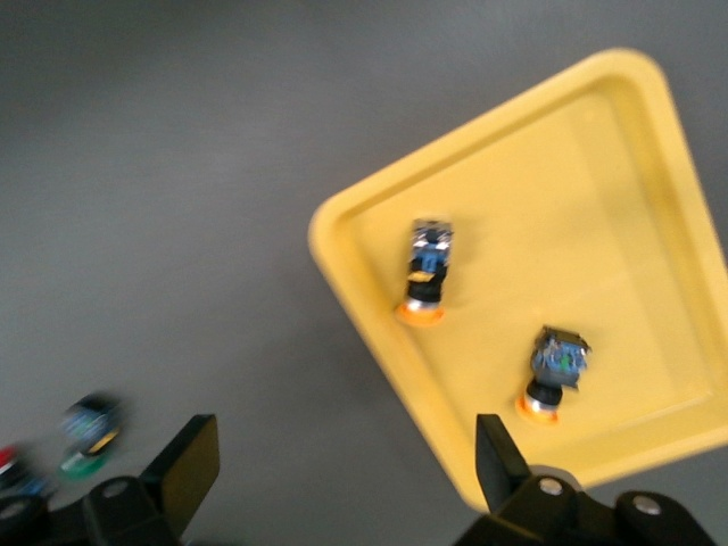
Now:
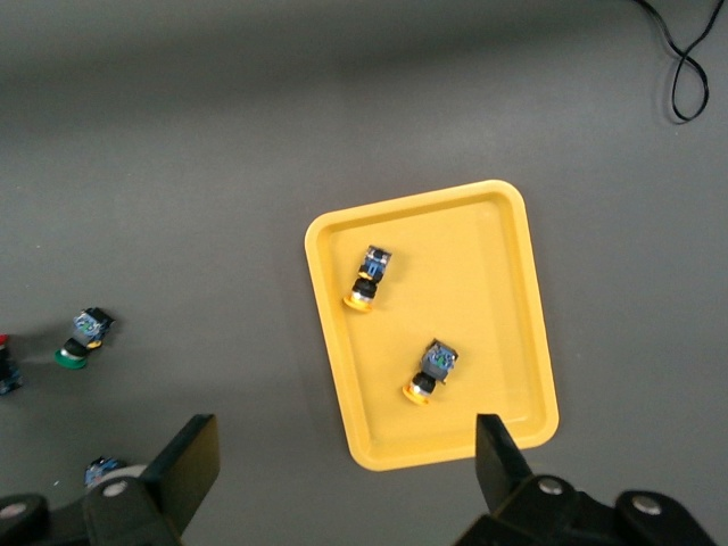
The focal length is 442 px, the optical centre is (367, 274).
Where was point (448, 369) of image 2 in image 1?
[579, 369]
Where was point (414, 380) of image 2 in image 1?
[529, 391]
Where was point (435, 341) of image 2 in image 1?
[547, 331]
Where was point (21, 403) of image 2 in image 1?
hidden
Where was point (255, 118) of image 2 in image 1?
[180, 78]
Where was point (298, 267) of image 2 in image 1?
[320, 279]
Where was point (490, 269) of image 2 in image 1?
[613, 202]
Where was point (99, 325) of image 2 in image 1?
[101, 417]
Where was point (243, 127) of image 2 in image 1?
[169, 99]
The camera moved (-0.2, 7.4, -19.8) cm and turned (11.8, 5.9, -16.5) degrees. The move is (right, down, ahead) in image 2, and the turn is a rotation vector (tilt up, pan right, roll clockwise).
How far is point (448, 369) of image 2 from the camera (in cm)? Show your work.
Same point in image 1: (579, 369)
Lens distortion: small
Corrected for the turn = (579, 369) rotated by (-11.8, -5.9, 16.5) degrees = (491, 517)
Parallax in y = 517 − 369 = 148 px
Pixels from centre = 517 − 274 = 243 px
Depth = (focal length × move down − pixels from centre × move ahead) / parallax = (442 × 7.4 − 243 × (-19.8)) / 148 = (3270.8 − (-4811.4)) / 148 = 8082.2 / 148 = 54.6 cm
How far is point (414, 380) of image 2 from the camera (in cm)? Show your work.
Same point in image 1: (529, 391)
Lens distortion: small
Corrected for the turn = (529, 391) rotated by (-11.8, -5.9, 16.5) degrees = (436, 528)
Parallax in y = 528 − 380 = 148 px
Pixels from centre = 528 − 274 = 254 px
Depth = (focal length × move down − pixels from centre × move ahead) / parallax = (442 × 7.4 − 254 × (-19.8)) / 148 = (3270.8 − (-5029.2)) / 148 = 8300 / 148 = 56.1 cm
